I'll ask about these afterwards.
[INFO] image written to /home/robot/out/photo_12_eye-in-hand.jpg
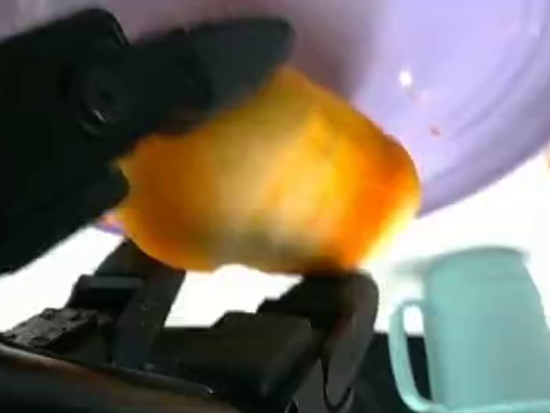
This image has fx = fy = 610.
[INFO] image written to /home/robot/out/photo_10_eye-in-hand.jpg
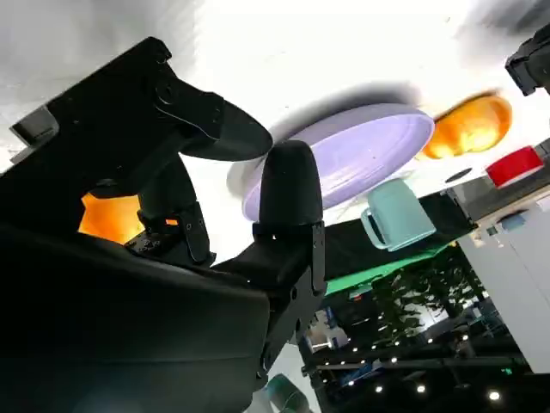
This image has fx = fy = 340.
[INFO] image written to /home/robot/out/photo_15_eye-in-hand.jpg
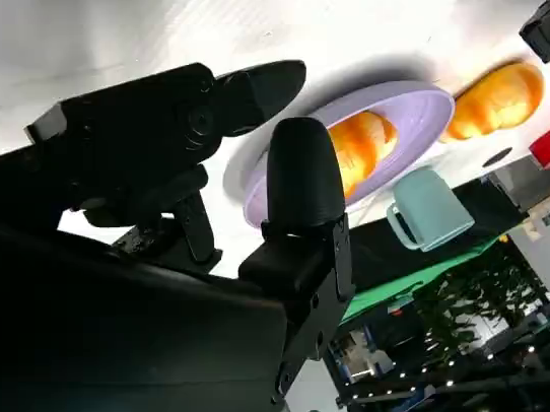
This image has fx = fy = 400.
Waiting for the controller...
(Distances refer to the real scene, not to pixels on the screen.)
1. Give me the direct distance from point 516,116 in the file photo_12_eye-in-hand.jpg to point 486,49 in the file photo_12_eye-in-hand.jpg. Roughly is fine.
3 cm
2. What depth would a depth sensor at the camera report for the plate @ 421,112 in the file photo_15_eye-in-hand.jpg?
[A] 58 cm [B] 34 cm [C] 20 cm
[B]
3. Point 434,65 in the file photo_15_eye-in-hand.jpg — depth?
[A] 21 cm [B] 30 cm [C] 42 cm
[B]
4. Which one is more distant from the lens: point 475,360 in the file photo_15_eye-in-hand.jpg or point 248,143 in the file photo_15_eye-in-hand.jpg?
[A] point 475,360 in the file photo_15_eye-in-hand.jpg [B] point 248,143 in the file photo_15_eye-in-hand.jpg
[A]
